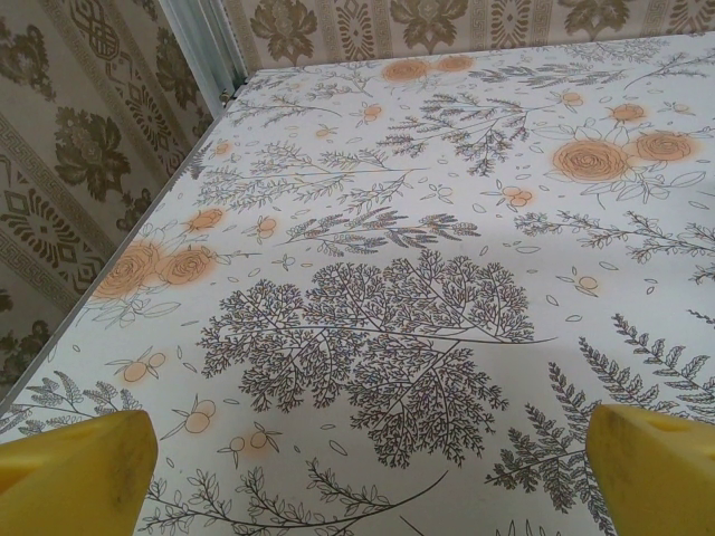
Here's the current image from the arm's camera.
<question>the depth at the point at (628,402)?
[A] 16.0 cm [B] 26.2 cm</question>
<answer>[A] 16.0 cm</answer>
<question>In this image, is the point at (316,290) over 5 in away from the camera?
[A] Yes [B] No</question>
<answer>[A] Yes</answer>
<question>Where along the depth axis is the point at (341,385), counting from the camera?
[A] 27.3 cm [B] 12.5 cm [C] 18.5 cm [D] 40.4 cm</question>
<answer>[C] 18.5 cm</answer>
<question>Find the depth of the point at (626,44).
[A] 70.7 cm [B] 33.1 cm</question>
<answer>[B] 33.1 cm</answer>
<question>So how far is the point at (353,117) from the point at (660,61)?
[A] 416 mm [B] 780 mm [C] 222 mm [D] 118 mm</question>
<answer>[C] 222 mm</answer>
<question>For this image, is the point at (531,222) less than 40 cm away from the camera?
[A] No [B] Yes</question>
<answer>[B] Yes</answer>
